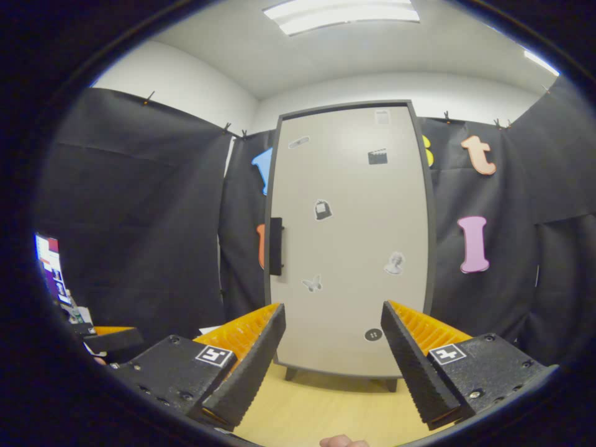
Tell me the distance from the camera to the cabinet located at (347, 236). A rough figure will do. Don't use digits.
thirty-nine centimetres
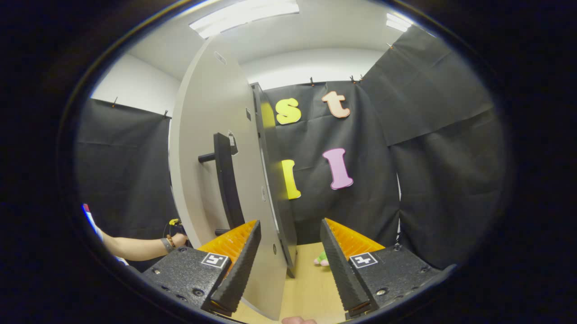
Tell me the distance from the camera to the small green toy located at (321, 259). A rough figure will do. Don't use digits.
forty-seven centimetres
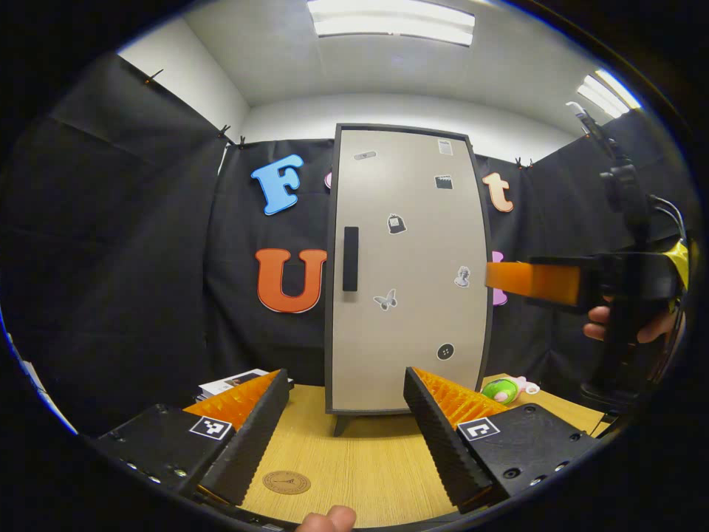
Tell me the distance from the camera to the dark vertical handle located at (350, 258). A rough figure will do. Don't use digits.
forty-eight centimetres
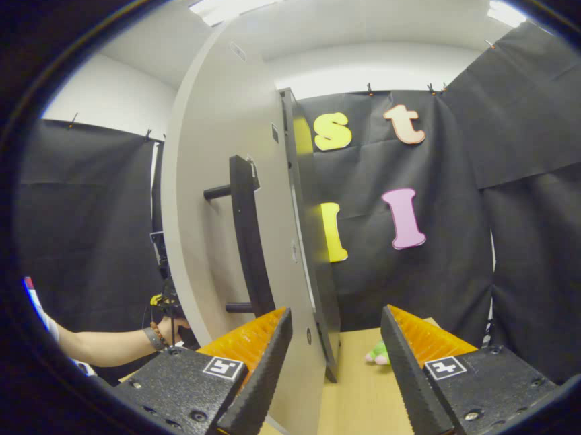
Tell me the distance from the camera to the surface at (350, 295). A rough figure will do. Don't use digits.
ninety-two centimetres
